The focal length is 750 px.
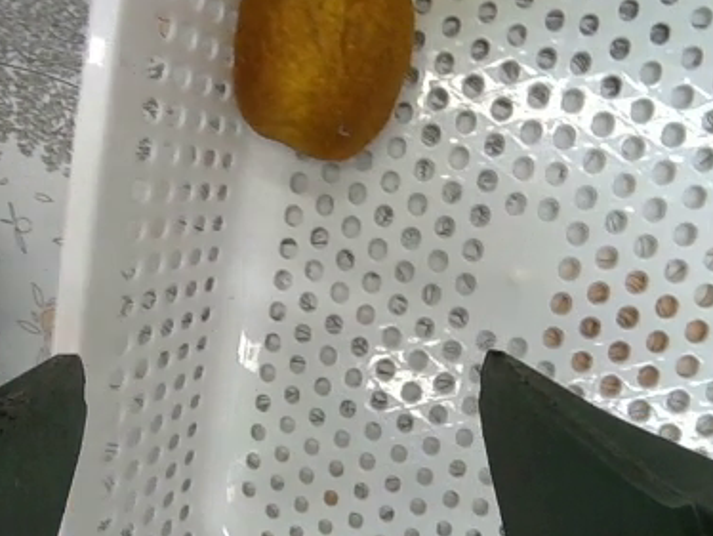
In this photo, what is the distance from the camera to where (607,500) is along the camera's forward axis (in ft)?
0.305

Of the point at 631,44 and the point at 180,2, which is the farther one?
the point at 631,44

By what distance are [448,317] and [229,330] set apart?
0.080 m

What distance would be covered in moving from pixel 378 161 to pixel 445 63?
3.9 centimetres

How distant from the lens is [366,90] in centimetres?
22.0

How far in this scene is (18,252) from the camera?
0.296 metres

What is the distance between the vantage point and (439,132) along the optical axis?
0.849ft

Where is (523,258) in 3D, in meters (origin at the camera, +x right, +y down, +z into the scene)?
(0.055, -0.003, 0.257)

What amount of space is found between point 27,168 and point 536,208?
19.6 centimetres

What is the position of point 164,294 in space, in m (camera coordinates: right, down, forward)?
(-0.062, 0.009, 0.236)

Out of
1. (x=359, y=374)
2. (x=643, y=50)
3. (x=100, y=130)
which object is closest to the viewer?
(x=100, y=130)

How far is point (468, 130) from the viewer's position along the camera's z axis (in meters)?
0.257

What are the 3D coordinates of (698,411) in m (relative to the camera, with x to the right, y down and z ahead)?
(0.111, 0.047, 0.254)

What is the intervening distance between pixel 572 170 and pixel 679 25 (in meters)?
0.053

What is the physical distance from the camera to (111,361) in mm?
216

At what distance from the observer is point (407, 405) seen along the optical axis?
0.270 metres

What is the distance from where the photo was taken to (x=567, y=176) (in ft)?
0.824

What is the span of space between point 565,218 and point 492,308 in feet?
0.124

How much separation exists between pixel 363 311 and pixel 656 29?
5.19 inches

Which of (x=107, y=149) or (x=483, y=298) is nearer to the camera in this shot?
(x=107, y=149)

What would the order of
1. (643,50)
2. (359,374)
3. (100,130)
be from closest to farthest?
(100,130), (643,50), (359,374)

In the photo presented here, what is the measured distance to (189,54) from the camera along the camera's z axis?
0.218m

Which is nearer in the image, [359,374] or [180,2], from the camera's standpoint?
[180,2]
